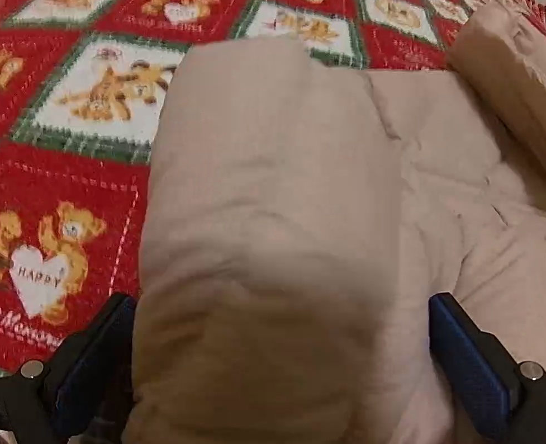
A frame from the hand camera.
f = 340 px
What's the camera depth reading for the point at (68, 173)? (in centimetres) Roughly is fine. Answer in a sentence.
The range from the camera to the point at (68, 173) is 12 centimeters.
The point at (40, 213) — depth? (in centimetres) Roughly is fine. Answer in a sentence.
Looking through the camera, the point at (40, 213) is about 11 centimeters away.
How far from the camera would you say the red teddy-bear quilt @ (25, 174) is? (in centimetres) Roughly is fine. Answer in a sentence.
The distance from the camera to the red teddy-bear quilt @ (25, 174) is 12 centimeters.
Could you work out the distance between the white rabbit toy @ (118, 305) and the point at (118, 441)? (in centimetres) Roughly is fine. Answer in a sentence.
I don't see any white rabbit toy in this image.
